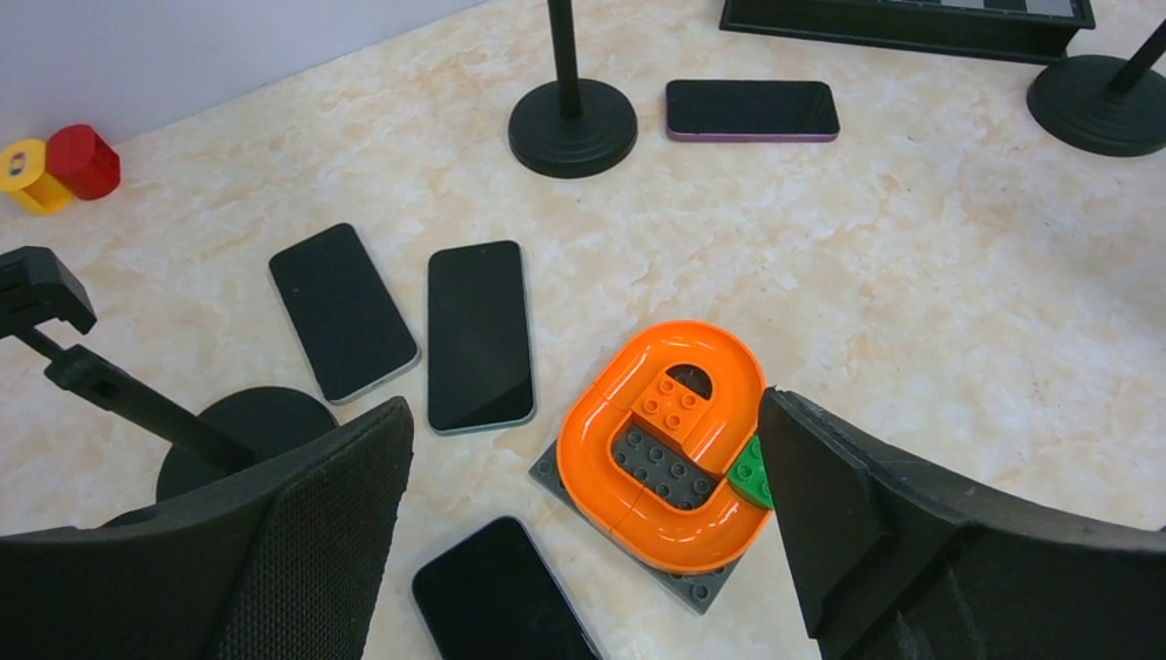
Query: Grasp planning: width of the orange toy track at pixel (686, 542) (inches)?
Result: around 4.9 inches
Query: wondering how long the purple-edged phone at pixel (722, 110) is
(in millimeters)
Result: around 145 millimeters
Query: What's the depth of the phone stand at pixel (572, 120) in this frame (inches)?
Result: around 19.9 inches
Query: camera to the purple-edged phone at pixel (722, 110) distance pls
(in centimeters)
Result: around 51.6 centimeters
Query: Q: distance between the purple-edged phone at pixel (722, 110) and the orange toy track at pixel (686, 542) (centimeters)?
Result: around 36.8 centimeters
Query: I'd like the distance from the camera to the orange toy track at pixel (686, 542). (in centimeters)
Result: around 32.0 centimeters
